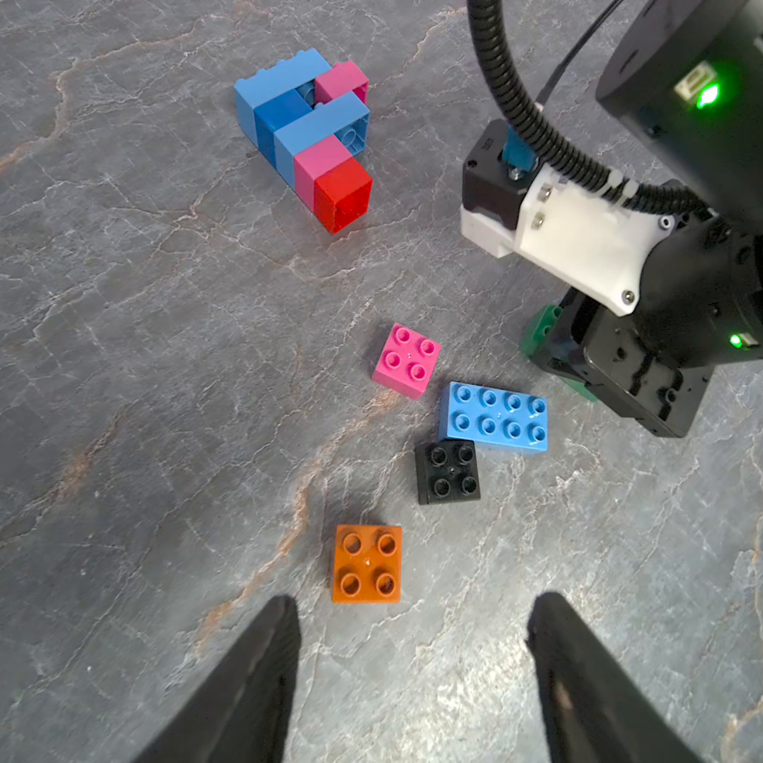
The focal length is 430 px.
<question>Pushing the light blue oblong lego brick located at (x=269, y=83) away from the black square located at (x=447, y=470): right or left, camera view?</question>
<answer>left</answer>
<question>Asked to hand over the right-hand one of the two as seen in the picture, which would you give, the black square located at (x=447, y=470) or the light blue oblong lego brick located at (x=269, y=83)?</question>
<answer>the black square</answer>
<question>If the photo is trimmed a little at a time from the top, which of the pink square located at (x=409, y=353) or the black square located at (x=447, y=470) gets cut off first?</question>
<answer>the pink square</answer>
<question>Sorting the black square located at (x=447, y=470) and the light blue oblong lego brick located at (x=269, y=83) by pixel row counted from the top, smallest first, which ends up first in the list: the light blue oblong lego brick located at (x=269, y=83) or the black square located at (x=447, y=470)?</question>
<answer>the light blue oblong lego brick</answer>
